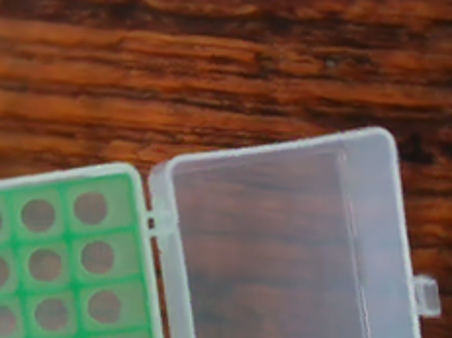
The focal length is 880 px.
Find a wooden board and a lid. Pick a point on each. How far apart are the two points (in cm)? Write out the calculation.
Wooden board: at (45, 40), depth ≈ 42.5 cm
Lid: at (298, 297), depth ≈ 42.1 cm
Offset across the image ≈ 17.3 cm
Depth offset = 42.5 − 42.1 = 0.4 cm
Straight-line distance = √(offset across the image² + depth offset²) = √(17.3² + 0.4²) = 17.3 cm
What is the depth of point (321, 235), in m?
0.42
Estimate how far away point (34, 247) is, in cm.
29.3
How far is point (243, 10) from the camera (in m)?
0.43
